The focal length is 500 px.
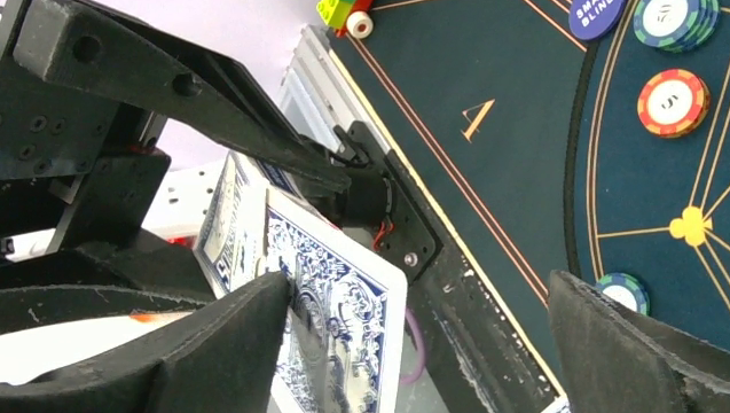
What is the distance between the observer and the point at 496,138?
420 mm

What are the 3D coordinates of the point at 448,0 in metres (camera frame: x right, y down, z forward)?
(0.081, -0.196, 0.474)

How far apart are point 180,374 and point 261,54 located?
0.674 meters

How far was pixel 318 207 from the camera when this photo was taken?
0.442 metres

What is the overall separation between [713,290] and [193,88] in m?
0.297

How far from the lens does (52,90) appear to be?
163 mm

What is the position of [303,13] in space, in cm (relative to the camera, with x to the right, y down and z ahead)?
(-8.1, -25.8, 68.5)

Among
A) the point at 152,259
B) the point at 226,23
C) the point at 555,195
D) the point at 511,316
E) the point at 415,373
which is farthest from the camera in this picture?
the point at 226,23

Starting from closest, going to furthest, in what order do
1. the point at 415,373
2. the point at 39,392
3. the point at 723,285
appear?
the point at 39,392 → the point at 723,285 → the point at 415,373

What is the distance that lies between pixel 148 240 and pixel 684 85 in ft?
1.006

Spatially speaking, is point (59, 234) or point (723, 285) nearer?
point (59, 234)

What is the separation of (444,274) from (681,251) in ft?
0.717

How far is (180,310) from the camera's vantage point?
21.2 centimetres

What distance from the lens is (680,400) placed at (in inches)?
2.76

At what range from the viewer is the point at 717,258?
0.273 m

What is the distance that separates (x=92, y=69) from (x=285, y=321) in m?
0.091

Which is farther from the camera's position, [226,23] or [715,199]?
[226,23]

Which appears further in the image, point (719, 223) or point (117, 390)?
point (719, 223)

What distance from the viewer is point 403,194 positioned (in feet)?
1.670

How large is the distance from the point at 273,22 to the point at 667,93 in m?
0.525

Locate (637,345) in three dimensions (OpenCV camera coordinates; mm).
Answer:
(50, 25, 85)

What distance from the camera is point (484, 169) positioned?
1.415 feet

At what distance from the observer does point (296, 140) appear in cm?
21.7
